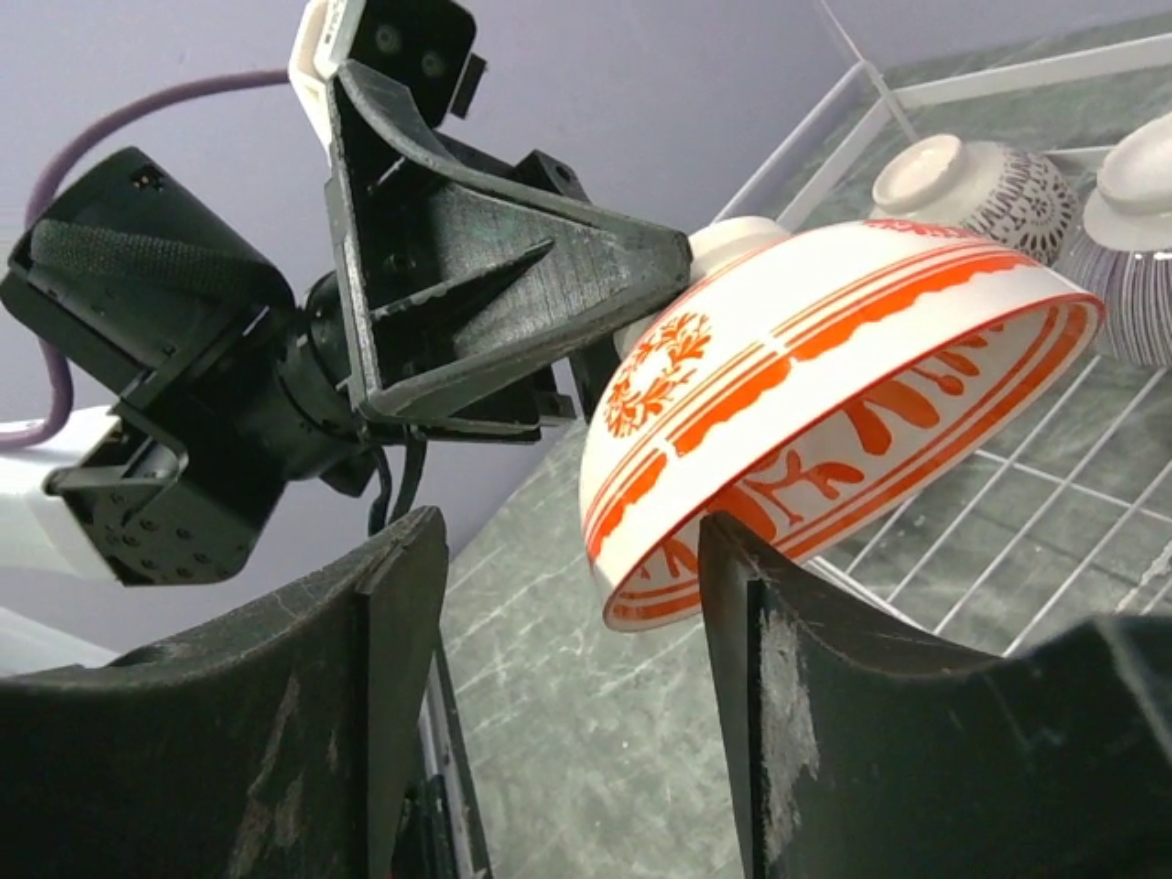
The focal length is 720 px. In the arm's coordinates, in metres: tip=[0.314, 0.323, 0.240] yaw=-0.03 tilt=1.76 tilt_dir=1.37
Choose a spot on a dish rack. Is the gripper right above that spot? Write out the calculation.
Dish rack: at (1028, 541)
Going straight down, the gripper lands at: (654, 571)
Error right in the picture ~ 0.058 m
Error up in the picture ~ 0.125 m
Picture right, in the arm's axes = (cos(yaw), sin(yaw)) = (cos(-0.03), sin(-0.03)) = (1.000, -0.030)
Picture up, in the arm's axes = (-sin(yaw), cos(yaw)) = (0.030, 1.000)
Move = error right * picture right + error up * picture up = 0.058 * (1.000, -0.030) + 0.125 * (0.030, 1.000) = (0.062, 0.123) m
New position = tip + move = (0.314, 0.323) + (0.062, 0.123) = (0.376, 0.446) m
Length of the move = sqrt(0.062**2 + 0.123**2) = 0.138 m
Lined up (within 0.02 m)? 0.138 >= 0.02, so no
